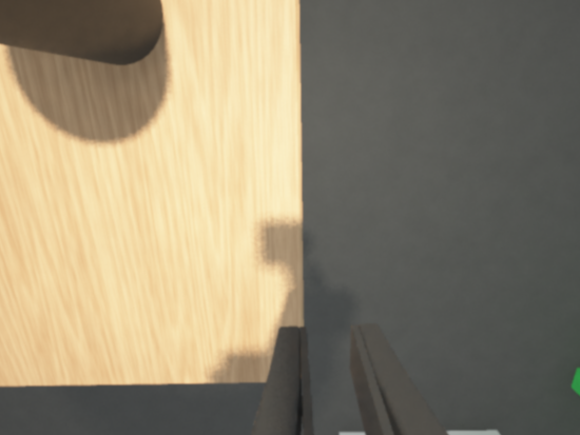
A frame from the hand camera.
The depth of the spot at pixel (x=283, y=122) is 7.2 inches.
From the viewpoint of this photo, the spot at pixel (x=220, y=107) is 7.2 inches away.
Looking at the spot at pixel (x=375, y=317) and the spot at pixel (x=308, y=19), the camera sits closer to the spot at pixel (x=308, y=19).
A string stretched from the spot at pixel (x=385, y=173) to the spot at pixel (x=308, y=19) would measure 16.2 inches.
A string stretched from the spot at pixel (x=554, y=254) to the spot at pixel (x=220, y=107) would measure 42.2 inches.
